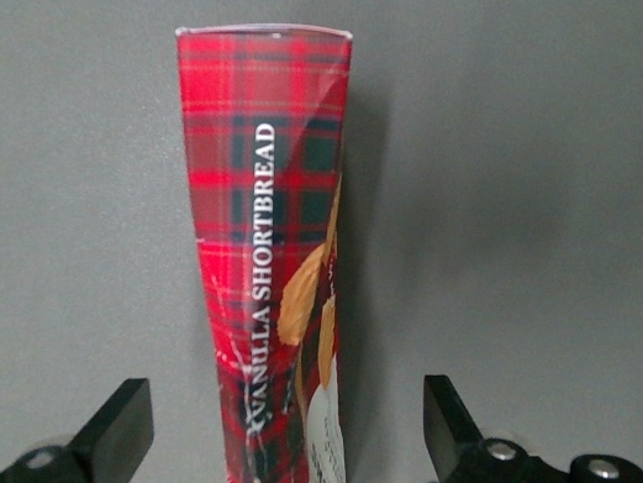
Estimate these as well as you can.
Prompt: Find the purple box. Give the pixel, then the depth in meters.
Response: not found

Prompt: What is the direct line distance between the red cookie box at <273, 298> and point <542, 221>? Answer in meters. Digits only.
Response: 0.170

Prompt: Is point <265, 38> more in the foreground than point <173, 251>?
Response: yes

